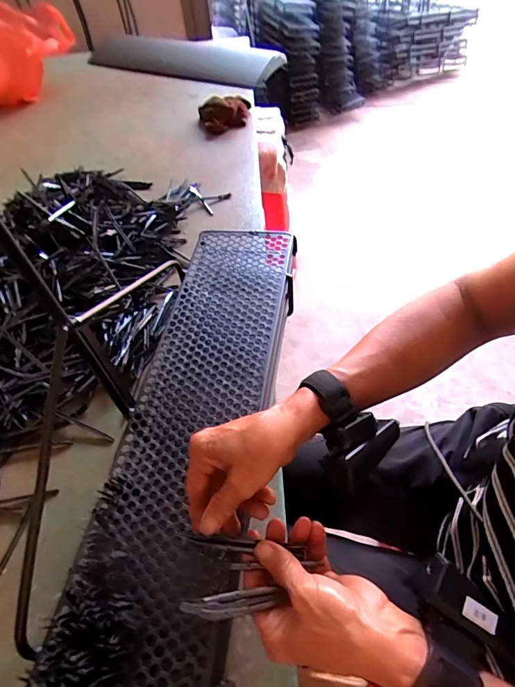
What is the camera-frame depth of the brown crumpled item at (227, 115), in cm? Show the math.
Edges: (198, 115), (249, 115)
True size across the line of sight ≈ 11.6 cm
Apparent size = 249 - 198 = 51 px
Focal length ≈ 400 px
Distance from the camera = focal length × true size / apparent size = 400 × 11.6 / 51 = 91.0 cm
